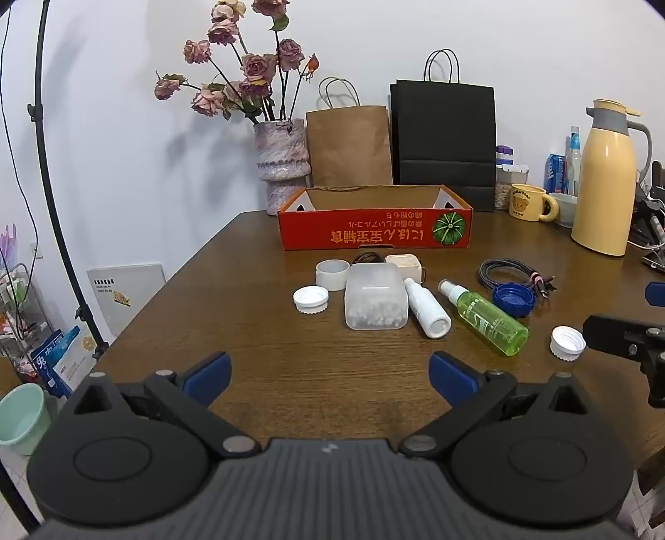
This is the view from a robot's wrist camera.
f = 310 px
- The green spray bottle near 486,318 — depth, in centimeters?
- 28.2 cm
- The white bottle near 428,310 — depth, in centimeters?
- 30.6 cm
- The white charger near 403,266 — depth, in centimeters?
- 38.6 cm
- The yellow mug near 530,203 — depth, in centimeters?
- 63.1 cm
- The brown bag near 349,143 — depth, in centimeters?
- 73.4 cm
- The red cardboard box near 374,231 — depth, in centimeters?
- 51.4 cm
